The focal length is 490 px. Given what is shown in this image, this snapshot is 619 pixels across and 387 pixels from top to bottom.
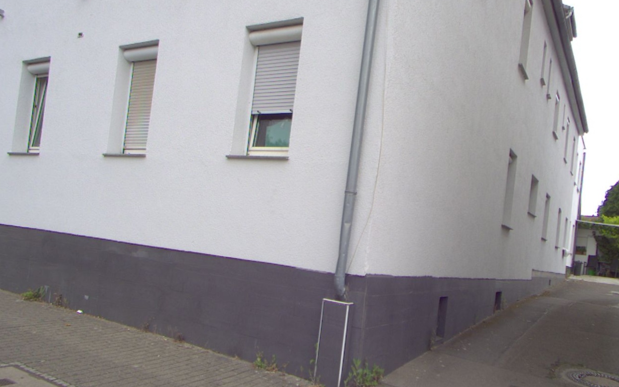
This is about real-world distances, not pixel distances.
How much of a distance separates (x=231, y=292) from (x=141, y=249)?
5.10 ft

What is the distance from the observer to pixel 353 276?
4.58 m

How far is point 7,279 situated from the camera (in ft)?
25.6

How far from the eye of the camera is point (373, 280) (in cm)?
455

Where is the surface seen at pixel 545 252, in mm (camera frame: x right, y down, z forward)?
(6999, 1656, 14027)

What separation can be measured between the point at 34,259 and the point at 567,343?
26.5 feet

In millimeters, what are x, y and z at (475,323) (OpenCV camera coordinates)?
(2717, 2043, 7738)

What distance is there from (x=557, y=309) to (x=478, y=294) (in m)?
3.70

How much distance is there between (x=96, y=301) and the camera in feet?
21.5

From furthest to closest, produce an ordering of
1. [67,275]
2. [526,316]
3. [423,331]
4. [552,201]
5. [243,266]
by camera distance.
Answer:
[552,201], [526,316], [67,275], [423,331], [243,266]

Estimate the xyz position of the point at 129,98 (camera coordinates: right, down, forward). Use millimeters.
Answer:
(-2430, -1217, 7059)

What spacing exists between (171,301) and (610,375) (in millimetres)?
5439

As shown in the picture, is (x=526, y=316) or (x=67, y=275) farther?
(x=526, y=316)

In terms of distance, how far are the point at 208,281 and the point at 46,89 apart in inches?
167

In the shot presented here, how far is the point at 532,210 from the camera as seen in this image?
1224 centimetres

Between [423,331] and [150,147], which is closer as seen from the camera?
[423,331]

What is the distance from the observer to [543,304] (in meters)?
11.0

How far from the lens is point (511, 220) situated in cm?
977

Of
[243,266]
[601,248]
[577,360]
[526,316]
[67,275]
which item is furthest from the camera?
[601,248]

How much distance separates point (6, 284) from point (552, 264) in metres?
14.9

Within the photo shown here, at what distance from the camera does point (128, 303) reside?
20.4 feet

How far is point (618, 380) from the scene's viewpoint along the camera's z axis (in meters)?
5.46

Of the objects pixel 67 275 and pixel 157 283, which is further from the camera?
pixel 67 275
